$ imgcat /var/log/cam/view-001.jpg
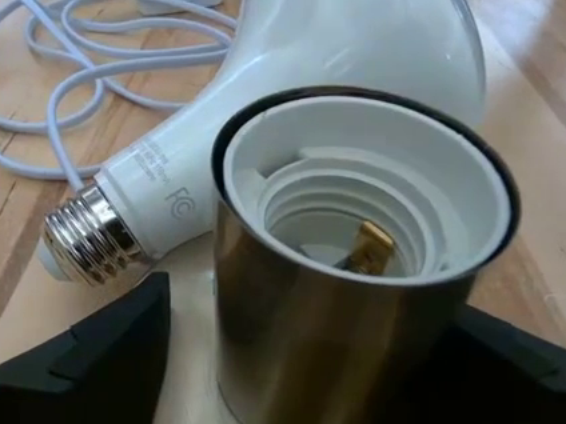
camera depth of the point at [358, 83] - 11.8 cm
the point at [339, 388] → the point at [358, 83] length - 7.8 cm
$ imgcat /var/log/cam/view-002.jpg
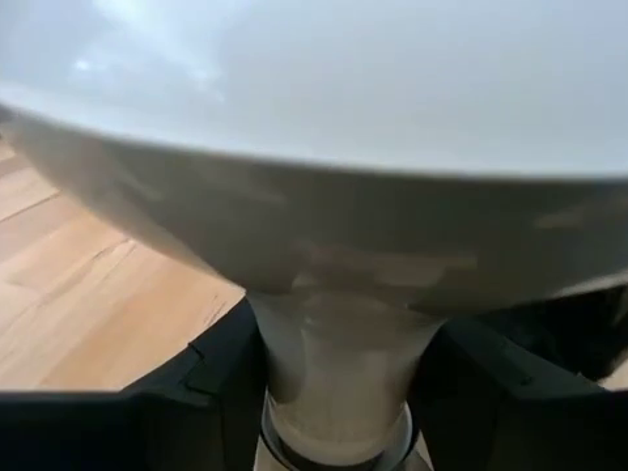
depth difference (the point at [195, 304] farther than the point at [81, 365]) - 5.6 cm
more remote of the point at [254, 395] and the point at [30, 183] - The point at [30, 183]
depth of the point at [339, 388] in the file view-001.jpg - 7.8 cm
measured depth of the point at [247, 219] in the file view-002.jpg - 4.7 cm
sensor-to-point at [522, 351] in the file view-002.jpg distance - 7.2 cm
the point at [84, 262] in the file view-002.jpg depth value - 27.8 cm
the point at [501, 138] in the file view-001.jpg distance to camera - 21.7 cm
